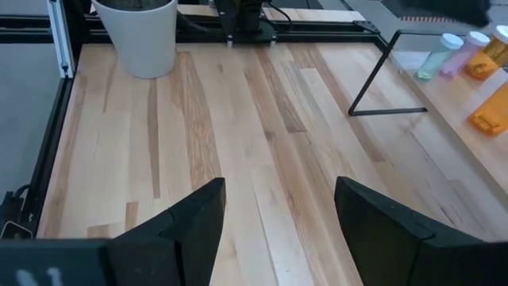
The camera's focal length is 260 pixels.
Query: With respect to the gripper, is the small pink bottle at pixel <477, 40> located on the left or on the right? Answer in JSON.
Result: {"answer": "right"}
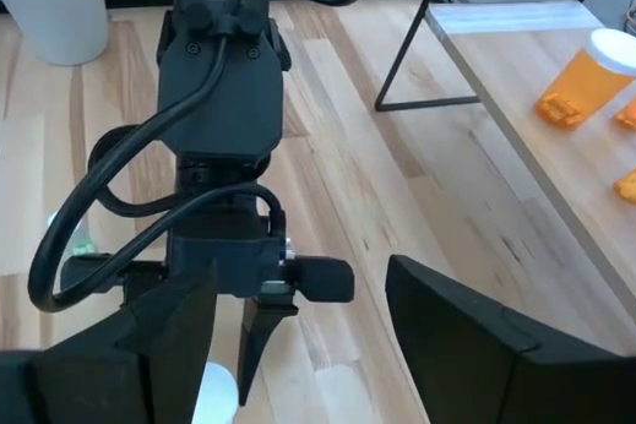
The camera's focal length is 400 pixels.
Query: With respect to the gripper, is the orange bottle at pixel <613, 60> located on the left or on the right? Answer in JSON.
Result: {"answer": "right"}
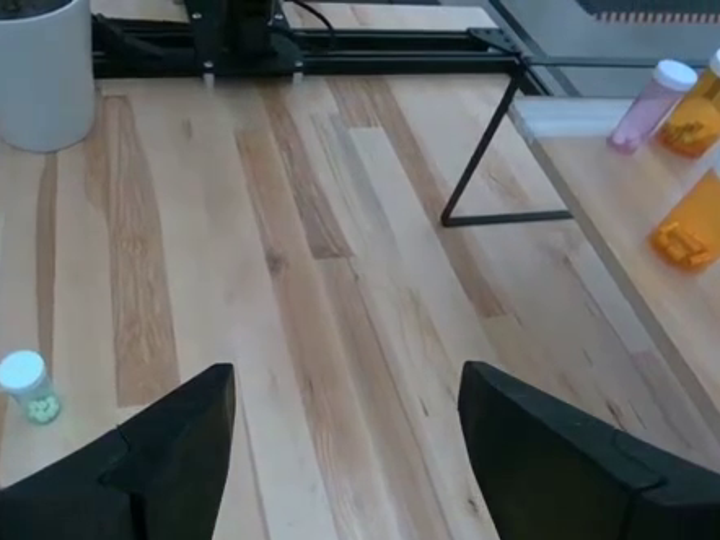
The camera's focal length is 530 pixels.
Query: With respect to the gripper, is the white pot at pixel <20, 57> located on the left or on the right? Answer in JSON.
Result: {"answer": "left"}
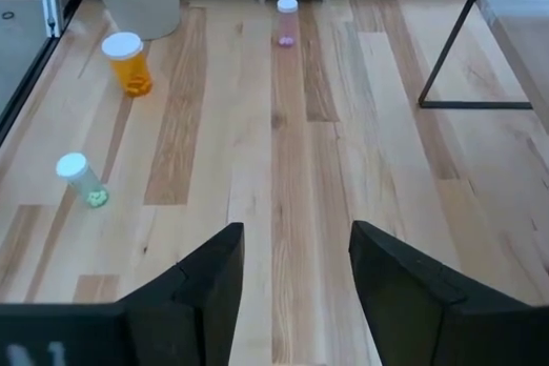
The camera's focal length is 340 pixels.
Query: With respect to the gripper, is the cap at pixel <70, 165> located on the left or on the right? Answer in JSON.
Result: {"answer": "left"}
